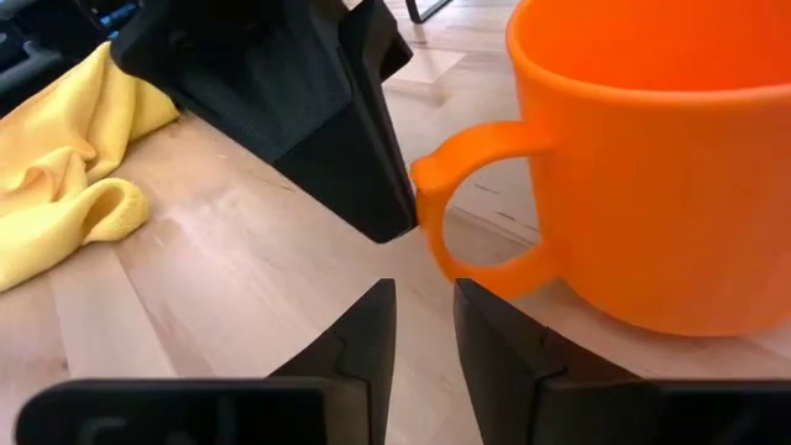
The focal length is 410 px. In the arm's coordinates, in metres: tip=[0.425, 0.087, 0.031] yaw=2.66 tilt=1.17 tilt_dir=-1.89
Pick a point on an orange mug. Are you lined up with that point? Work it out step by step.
Orange mug: pixel (655, 76)
Going straight down, the gripper lands at: (471, 368)
Gap right in the image ~ 0.084 m
Gap up in the image ~ 0.066 m
Image right, in the arm's axes = (cos(yaw), sin(yaw)) = (cos(2.66), sin(2.66)) = (-0.886, 0.463)
Image up, in the arm's axes = (-sin(yaw), cos(yaw)) = (-0.463, -0.886)
Move = gap right * image right + gap up * image up = 0.084 * (-0.886, 0.463) + 0.066 * (-0.463, -0.886) = (-0.105, -0.020) m
New position = tip + move = (0.425, 0.087) + (-0.105, -0.020) = (0.320, 0.067) m
Distance to move = sqrt((-0.105)**2 + (-0.020)**2) = 0.107 m
Lined up (within 0.02 m)? 0.107 >= 0.02, so no
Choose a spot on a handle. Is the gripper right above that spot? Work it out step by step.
Handle: pixel (496, 141)
Going straight down, the gripper lands at: (471, 368)
Gap right in the image ~ 0.026 m
Gap up in the image ~ 0.020 m
Image right, in the arm's axes = (cos(yaw), sin(yaw)) = (cos(2.66), sin(2.66)) = (-0.886, 0.463)
Image up, in the arm's axes = (-sin(yaw), cos(yaw)) = (-0.463, -0.886)
Move = gap right * image right + gap up * image up = 0.026 * (-0.886, 0.463) + 0.020 * (-0.463, -0.886) = (-0.032, -0.006) m
New position = tip + move = (0.425, 0.087) + (-0.032, -0.006) = (0.393, 0.081) m
Distance to move = sqrt((-0.032)**2 + (-0.006)**2) = 0.033 m
Lined up (within 0.02 m)? 0.033 >= 0.02, so no
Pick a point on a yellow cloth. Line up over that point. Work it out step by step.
Yellow cloth: pixel (67, 134)
Going straight down, the gripper lands at: (471, 368)
Gap right in the image ~ -0.331 m
Gap up in the image ~ 0.256 m
Image right, in the arm's axes = (cos(yaw), sin(yaw)) = (cos(2.66), sin(2.66)) = (-0.886, 0.463)
Image up, in the arm's axes = (-sin(yaw), cos(yaw)) = (-0.463, -0.886)
Move = gap right * image right + gap up * image up = -0.331 * (-0.886, 0.463) + 0.256 * (-0.463, -0.886) = (0.175, -0.380) m
New position = tip + move = (0.425, 0.087) + (0.175, -0.380) = (0.600, -0.293) m
Distance to move = sqrt(0.175**2 + (-0.380)**2) = 0.418 m
Lined up before moving (within 0.02 m)? 0.418 >= 0.02, so no
